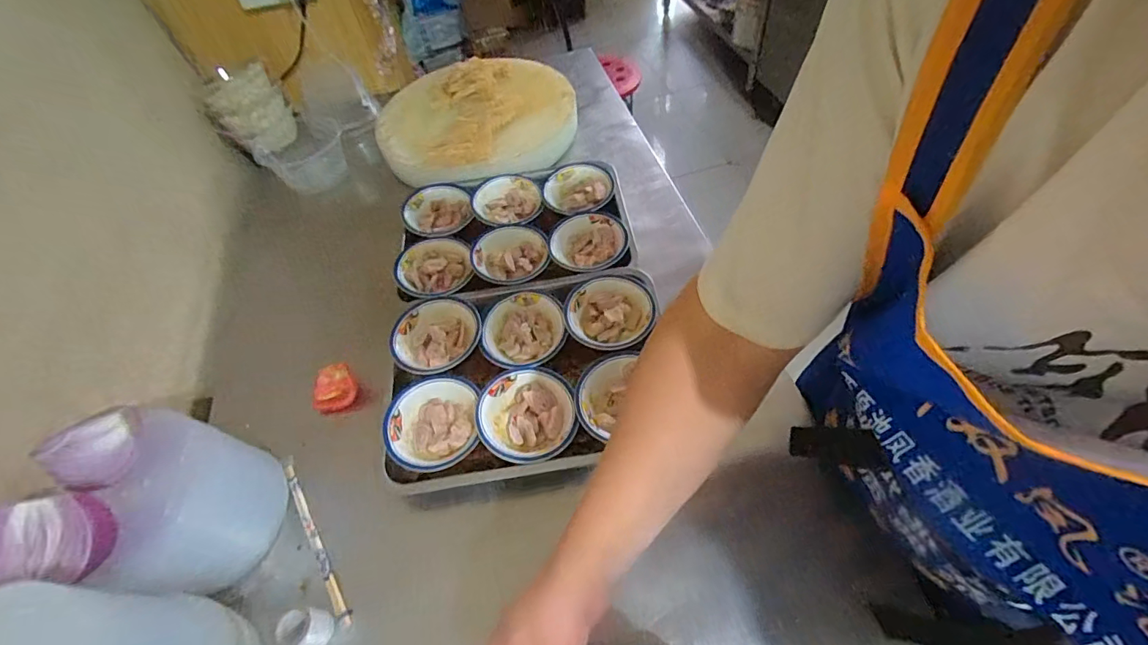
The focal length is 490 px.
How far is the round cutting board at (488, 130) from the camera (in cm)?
99.6
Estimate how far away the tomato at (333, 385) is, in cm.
68.1
